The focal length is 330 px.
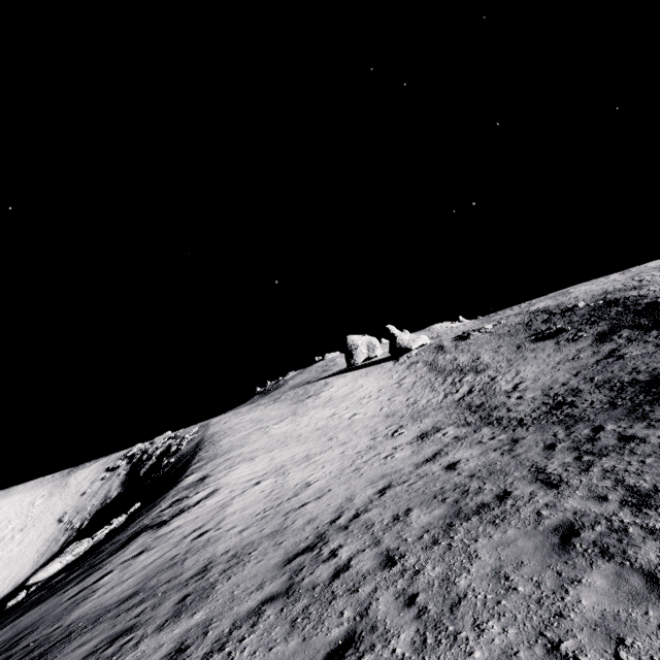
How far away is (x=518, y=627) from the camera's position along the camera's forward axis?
12.7 ft

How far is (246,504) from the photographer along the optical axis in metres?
14.5

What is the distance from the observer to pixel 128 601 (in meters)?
8.87

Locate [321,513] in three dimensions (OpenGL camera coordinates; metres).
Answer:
(-0.29, -6.06, -10.93)

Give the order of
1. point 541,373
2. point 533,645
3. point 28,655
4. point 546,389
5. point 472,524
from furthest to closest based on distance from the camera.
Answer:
point 541,373, point 546,389, point 28,655, point 472,524, point 533,645

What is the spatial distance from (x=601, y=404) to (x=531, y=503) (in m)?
9.67

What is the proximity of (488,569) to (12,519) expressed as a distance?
76.8 m

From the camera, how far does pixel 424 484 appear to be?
1059cm

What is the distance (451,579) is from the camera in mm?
5207

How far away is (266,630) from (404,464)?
9.68 meters

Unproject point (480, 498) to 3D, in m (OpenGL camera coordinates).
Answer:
(3.63, -4.08, -7.99)

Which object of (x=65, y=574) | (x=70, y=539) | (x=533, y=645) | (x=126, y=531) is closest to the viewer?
(x=533, y=645)

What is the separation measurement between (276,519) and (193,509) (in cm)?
709

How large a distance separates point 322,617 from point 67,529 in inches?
2381

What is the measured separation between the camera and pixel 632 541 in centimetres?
468

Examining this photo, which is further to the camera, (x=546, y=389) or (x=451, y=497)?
(x=546, y=389)

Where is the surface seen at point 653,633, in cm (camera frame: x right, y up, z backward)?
(319, -300, -326)

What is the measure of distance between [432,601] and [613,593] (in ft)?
7.33

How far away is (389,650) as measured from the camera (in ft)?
13.7

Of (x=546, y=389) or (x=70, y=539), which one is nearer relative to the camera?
(x=546, y=389)

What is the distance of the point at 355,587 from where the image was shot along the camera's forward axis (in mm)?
5875

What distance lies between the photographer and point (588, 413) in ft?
42.5

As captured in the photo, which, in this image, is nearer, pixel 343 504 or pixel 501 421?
pixel 343 504
